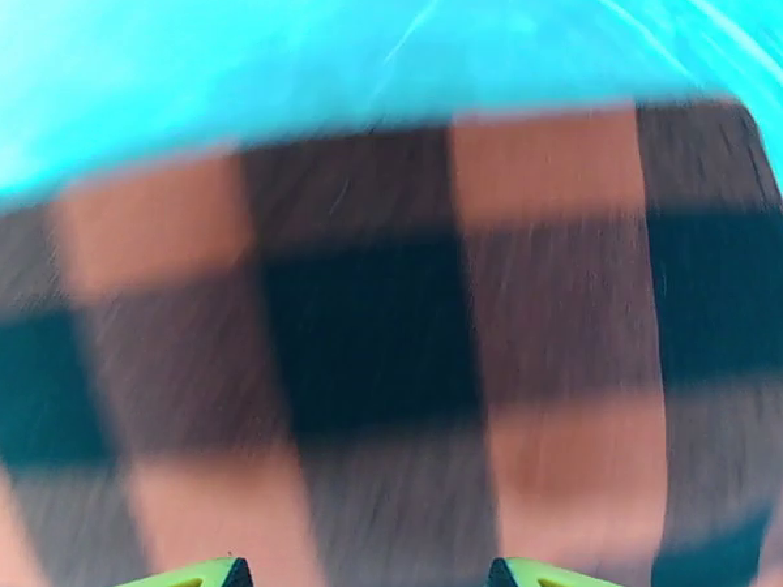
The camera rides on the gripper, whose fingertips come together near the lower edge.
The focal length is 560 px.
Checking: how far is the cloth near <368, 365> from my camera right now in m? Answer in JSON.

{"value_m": 0.11}

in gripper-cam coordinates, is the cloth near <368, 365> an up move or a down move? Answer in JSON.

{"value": "up"}

